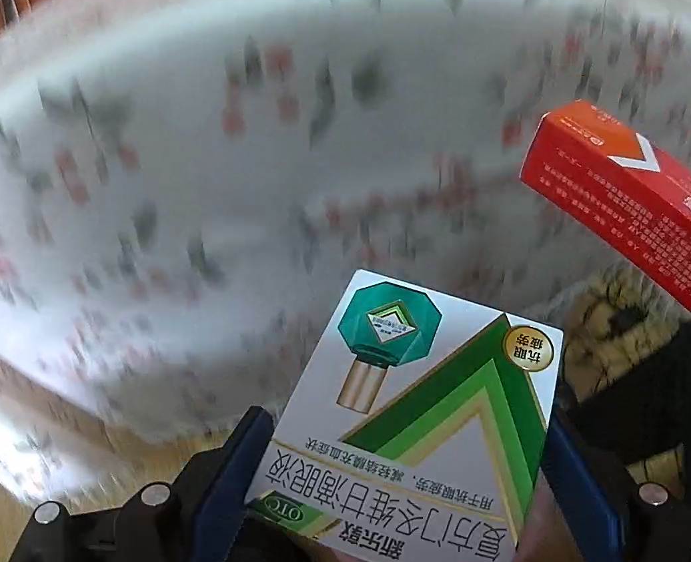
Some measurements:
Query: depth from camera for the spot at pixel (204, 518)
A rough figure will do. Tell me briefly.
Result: Roughly 7 cm from the viewpoint.
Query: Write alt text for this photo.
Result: A gripper holds a white and green eye drop box upside down in front of floral fabric, with a red box off to the right.
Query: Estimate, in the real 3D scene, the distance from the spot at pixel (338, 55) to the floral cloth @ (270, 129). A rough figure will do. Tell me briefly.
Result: About 5 cm, straight-line.
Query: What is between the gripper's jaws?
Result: A white and green box
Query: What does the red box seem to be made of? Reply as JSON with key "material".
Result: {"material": "cardboard"}
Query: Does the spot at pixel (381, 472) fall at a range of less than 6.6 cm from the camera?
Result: No
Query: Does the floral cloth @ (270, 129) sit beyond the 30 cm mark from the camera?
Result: No
